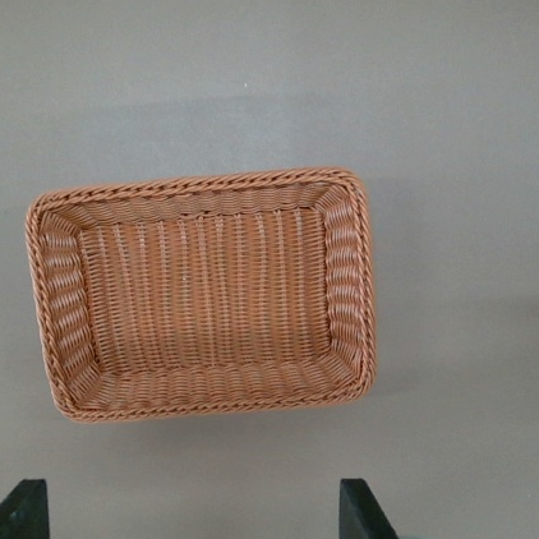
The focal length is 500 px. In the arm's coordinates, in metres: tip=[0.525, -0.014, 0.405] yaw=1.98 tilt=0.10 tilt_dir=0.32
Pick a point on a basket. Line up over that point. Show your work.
Basket: pixel (203, 294)
Going straight down, the gripper lands at: (220, 293)
Offset right in the image ≈ -0.019 m
Offset up in the image ≈ -0.001 m
Image right, in the arm's axes = (cos(yaw), sin(yaw)) = (cos(1.98), sin(1.98)) = (-0.398, 0.917)
Image up, in the arm's axes = (-sin(yaw), cos(yaw)) = (-0.917, -0.398)
Move = offset right × image right + offset up × image up = -0.019 × (-0.398, 0.917) + (-0.001) × (-0.917, -0.398) = (0.008, -0.017) m
New position = tip + move = (0.525, -0.014) + (0.008, -0.017) = (0.533, -0.031) m
Distance to move = √(0.008² + (-0.017)²) = 0.019 m
Lined up already (within 0.02 m)? 0.019 < 0.02, so yes
